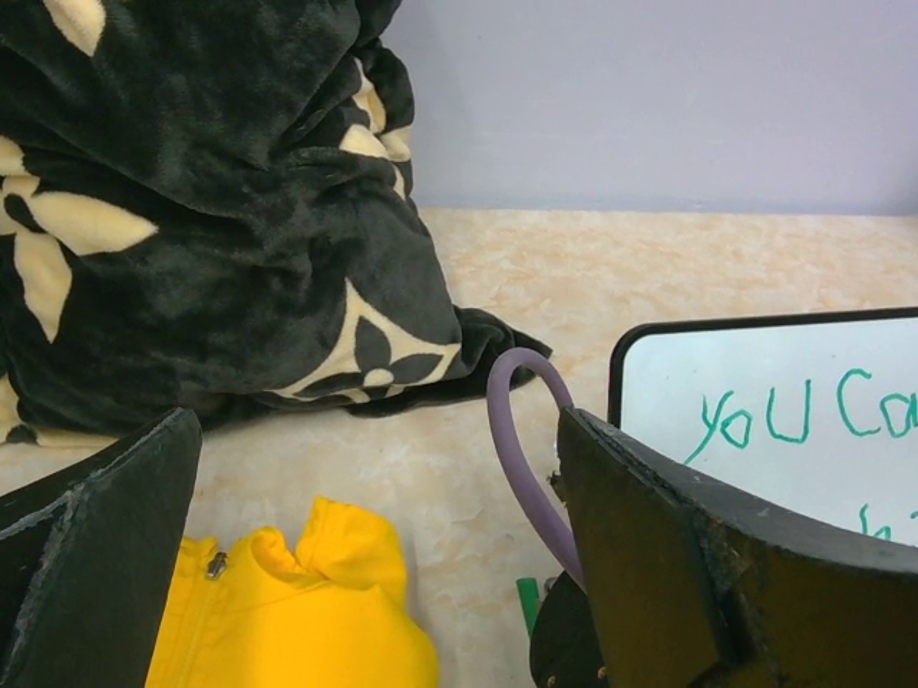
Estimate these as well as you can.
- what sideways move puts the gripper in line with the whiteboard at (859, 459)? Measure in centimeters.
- Approximately 27 cm right.
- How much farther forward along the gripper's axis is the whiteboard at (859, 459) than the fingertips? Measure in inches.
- Estimated 4 in.
